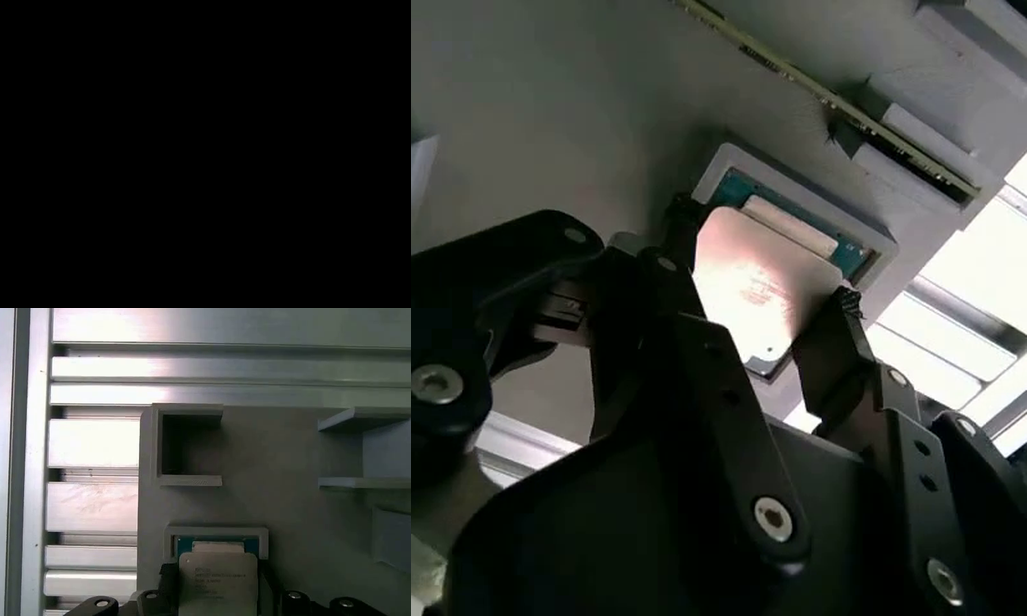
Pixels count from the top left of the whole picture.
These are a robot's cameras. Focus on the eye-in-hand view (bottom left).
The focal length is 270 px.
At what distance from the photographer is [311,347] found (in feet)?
0.58

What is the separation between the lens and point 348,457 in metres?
0.17

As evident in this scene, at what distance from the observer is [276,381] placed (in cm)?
17.5

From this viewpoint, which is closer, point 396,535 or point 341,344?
point 396,535

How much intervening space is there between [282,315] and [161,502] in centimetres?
14.1

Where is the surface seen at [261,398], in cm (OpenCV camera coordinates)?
(3.6, -4.0, 17.4)

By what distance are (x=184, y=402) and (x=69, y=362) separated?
78 mm

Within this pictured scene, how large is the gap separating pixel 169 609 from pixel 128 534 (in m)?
0.08

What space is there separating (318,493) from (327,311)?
0.384 feet

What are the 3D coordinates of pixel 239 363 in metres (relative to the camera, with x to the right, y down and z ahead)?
(0.022, -0.062, 0.175)

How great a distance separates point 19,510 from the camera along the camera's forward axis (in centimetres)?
16.9

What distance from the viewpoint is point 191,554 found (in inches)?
5.75

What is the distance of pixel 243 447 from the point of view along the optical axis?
0.17 m

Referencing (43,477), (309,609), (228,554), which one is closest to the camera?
(309,609)

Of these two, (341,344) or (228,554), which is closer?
(228,554)

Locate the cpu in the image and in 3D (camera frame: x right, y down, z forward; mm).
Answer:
(217, 586), at (6, 67, 146)

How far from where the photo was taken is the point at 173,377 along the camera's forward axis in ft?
0.57

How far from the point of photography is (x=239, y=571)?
0.15 m
